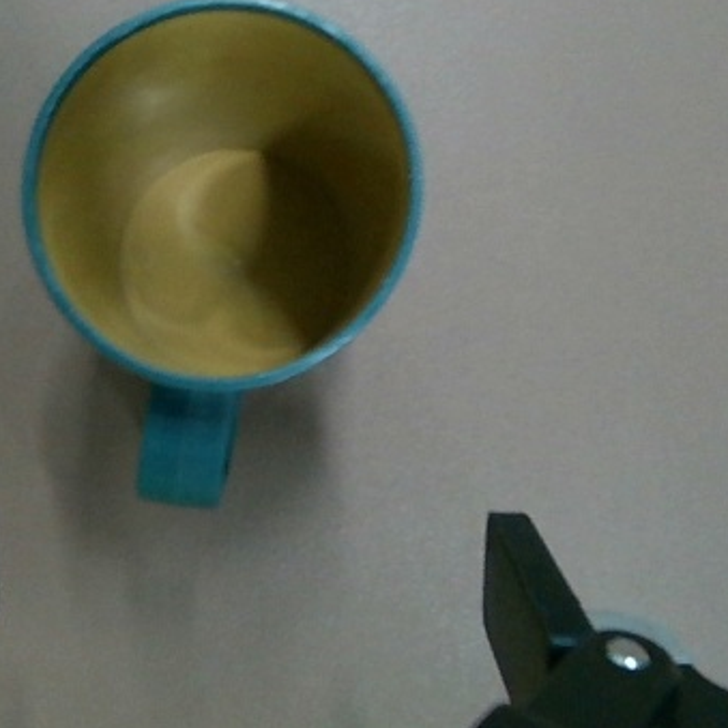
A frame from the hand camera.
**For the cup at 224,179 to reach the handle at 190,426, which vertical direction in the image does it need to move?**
down

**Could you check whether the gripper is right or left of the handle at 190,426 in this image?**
right

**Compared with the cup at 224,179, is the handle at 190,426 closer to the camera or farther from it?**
closer

